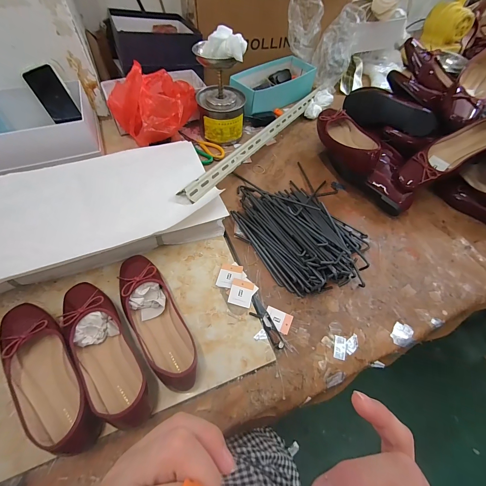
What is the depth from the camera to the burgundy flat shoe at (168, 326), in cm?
44.6
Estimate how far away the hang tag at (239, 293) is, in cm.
50.5
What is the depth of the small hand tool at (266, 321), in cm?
48.1
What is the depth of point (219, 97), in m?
0.63
